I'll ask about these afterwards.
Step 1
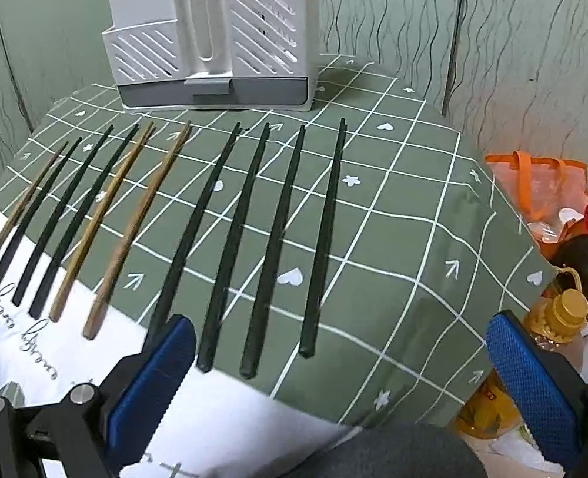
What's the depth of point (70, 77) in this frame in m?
about 0.772 m
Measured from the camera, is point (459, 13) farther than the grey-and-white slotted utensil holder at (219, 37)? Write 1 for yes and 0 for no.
1
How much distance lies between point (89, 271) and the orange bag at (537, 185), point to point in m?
about 0.705 m
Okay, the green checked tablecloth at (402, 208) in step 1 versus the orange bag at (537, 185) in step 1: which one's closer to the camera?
the green checked tablecloth
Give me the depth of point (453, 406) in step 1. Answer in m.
about 0.262 m
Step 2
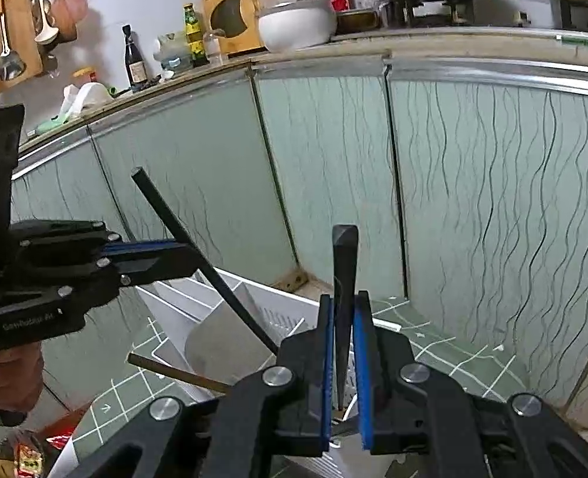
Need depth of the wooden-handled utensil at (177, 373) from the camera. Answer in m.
about 0.199 m
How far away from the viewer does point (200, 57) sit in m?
about 1.227 m
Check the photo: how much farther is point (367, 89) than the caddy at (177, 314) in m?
about 0.327 m
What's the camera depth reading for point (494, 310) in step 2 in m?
about 0.609 m
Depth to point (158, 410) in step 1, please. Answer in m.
about 0.085 m
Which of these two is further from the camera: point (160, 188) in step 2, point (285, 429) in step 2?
point (160, 188) in step 2
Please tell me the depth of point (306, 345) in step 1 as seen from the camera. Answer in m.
about 0.190 m
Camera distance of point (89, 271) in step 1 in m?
about 0.237 m
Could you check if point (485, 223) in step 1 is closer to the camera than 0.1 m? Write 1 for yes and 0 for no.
0
